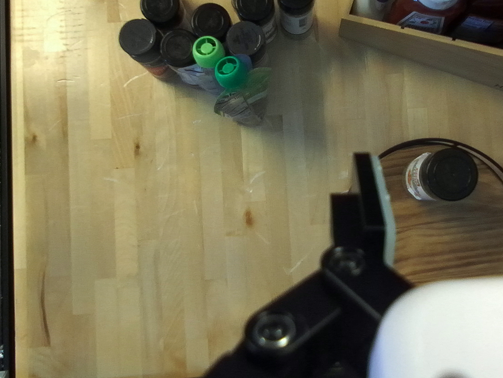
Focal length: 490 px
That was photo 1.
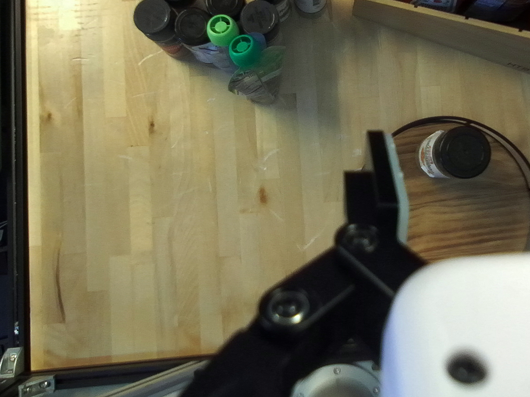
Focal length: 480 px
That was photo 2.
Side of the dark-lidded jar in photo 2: left.
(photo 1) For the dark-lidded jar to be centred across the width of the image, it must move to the right.
